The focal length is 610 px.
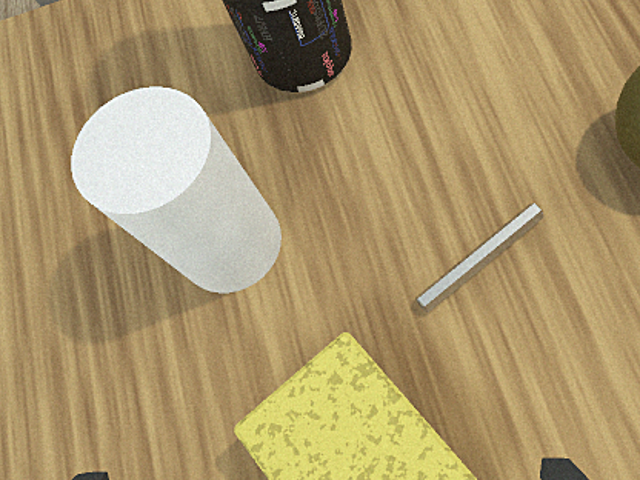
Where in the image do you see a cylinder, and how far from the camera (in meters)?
(176, 188), 0.212 meters

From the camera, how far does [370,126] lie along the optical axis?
30.8 cm

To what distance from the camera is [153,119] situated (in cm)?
22.5

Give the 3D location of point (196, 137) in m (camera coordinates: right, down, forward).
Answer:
(-0.042, -0.035, 0.218)

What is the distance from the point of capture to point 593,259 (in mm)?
257

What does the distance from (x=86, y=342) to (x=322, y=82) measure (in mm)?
170

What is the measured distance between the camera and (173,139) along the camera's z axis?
8.66 inches

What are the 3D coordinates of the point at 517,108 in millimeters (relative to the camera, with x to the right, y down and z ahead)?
(98, -65, 294)

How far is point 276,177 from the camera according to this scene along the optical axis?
1.011 ft

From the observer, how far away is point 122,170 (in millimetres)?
219

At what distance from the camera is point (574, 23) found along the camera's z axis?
30.6 cm

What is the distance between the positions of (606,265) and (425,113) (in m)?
0.116

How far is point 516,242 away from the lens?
0.268m

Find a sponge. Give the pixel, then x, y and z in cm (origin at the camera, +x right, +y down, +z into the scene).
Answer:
(366, 479), at (1.7, 8.6, 21.3)
